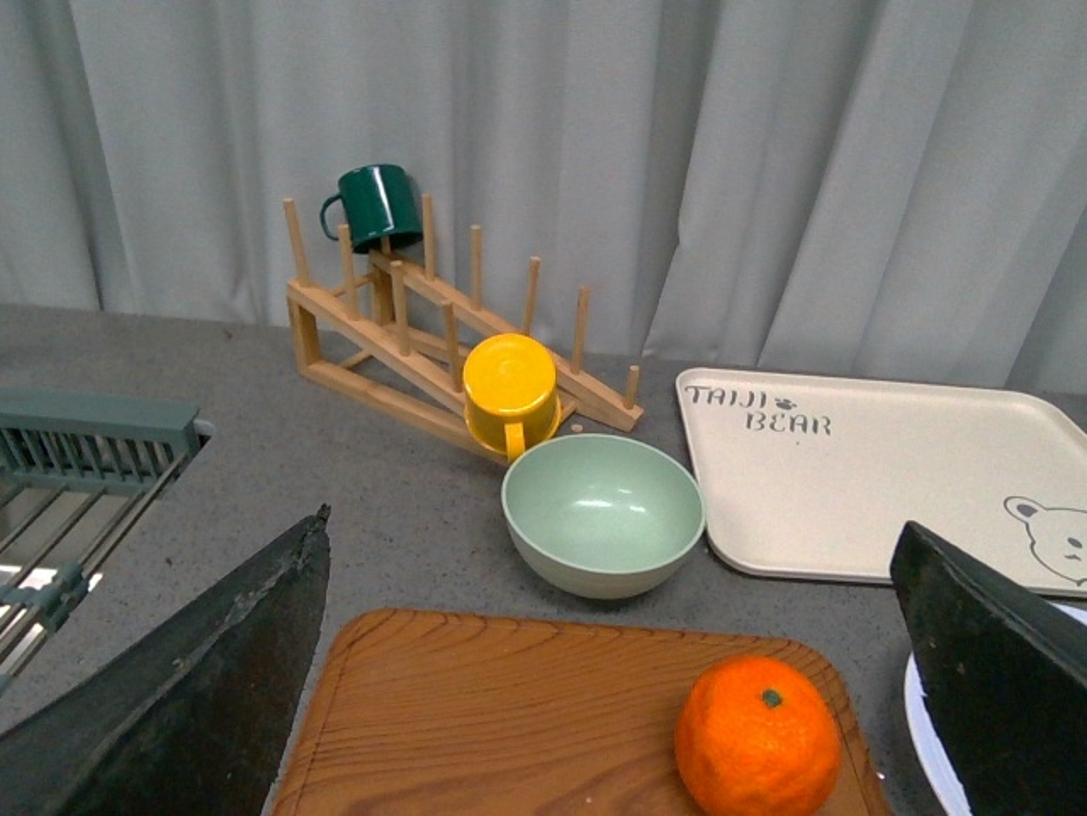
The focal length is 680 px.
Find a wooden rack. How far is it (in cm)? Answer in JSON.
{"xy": [394, 272], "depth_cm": 58.2}
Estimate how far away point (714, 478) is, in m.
0.572
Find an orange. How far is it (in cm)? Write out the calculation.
Position in the image: (756, 730)
Endpoints: (675, 735), (838, 735)
Size in the image = 838 − 675 = 163 px
True size ≈ 7.4 cm
Depth = focal length × true size ÷ size in the image = 680 × 7.4 ÷ 163 = 30.9 cm
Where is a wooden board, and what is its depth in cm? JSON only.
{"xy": [444, 713], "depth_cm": 36.9}
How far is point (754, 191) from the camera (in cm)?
63.3
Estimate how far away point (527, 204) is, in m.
0.656
